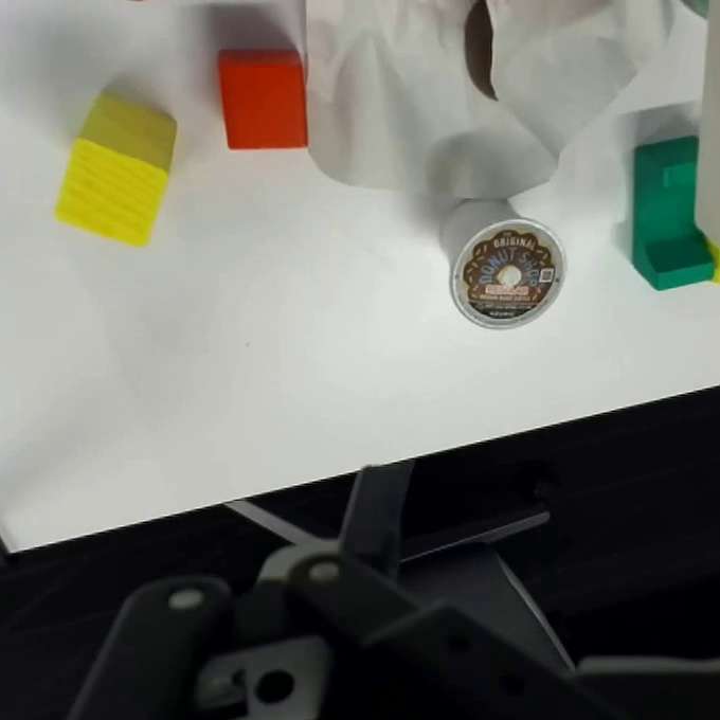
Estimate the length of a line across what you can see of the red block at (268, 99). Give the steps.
True span ≈ 2.8 cm
Edge pixels: (220, 101), (305, 98)
Span in pixels = sqrt((305 - 220)^2 + (101 - 98)^2) = 85 px
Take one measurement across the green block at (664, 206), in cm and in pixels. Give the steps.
True span ≈ 6.5 cm
Edge pixels: (656, 142), (676, 287)
Span in pixels = sqrt((676 - 656)^2 + (287 - 142)^2) = 146 px
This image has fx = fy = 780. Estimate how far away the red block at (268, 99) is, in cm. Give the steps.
Depth = focal length * true span / span in pixels = 780 * 2.8 / 85 = 25.7 cm
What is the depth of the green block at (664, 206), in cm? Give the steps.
Depth = focal length * true span / span in pixels = 780 * 6.5 / 146 = 34.7 cm
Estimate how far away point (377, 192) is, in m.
0.323
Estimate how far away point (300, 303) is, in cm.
34.3
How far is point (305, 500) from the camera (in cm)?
124.9
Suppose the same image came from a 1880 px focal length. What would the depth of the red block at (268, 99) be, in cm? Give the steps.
Depth = focal length * true span / span in pixels = 1880 * 2.8 / 85 = 61.9 cm
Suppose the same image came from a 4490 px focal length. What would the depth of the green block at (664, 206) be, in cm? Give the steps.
Depth = focal length * true span / span in pixels = 4490 * 6.5 / 146 = 199.9 cm
